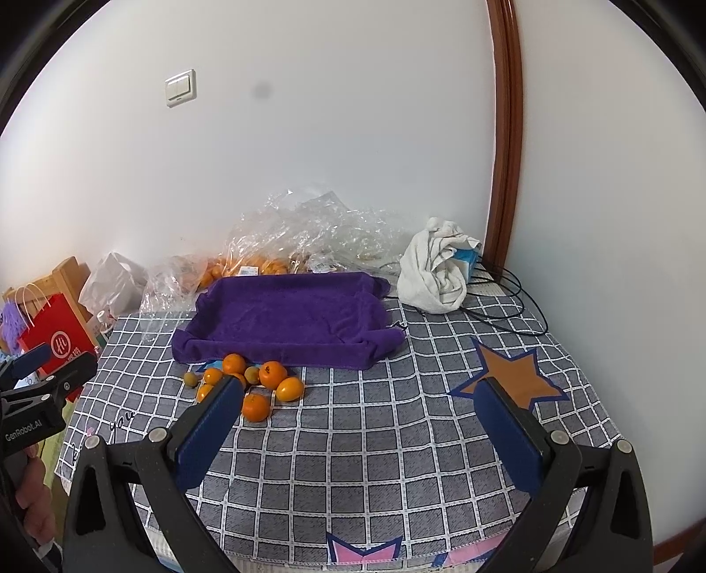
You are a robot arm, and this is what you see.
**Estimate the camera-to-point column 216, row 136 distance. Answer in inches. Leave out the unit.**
20.0

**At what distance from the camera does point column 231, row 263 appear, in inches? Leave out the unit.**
24.2

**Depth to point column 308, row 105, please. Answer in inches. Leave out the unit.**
19.5

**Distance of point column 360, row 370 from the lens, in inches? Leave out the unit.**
15.7

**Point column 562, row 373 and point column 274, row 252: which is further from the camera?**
point column 274, row 252

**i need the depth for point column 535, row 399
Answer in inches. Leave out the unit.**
12.6

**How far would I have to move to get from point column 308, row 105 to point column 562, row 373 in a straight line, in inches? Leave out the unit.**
29.1

